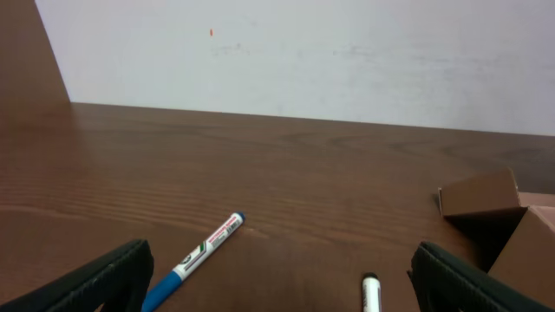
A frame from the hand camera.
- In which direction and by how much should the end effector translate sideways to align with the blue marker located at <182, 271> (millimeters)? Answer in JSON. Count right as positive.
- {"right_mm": -92}
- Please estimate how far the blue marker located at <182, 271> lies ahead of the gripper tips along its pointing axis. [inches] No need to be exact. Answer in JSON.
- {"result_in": 5}
